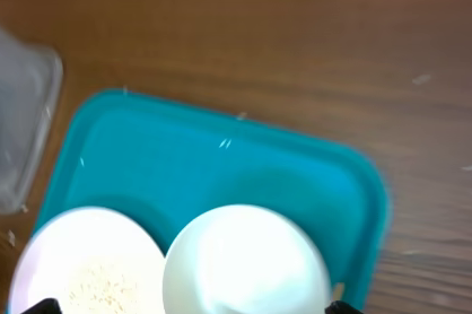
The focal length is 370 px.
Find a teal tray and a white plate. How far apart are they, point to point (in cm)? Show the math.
Teal tray: pixel (164, 159), depth ≈ 34.8 cm
White plate: pixel (90, 232), depth ≈ 35.2 cm
Difference across the image ≈ 9.9 cm
Depth difference = 35.2 - 34.8 = 0.4 cm
Straight-line distance = √(difference across the image² + depth difference²) = √(9.9² + 0.4²) = 9.9 cm
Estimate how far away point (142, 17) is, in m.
0.385
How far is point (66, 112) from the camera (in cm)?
40.7
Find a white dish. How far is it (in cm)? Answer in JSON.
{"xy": [246, 285], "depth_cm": 29.4}
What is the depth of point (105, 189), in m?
0.369
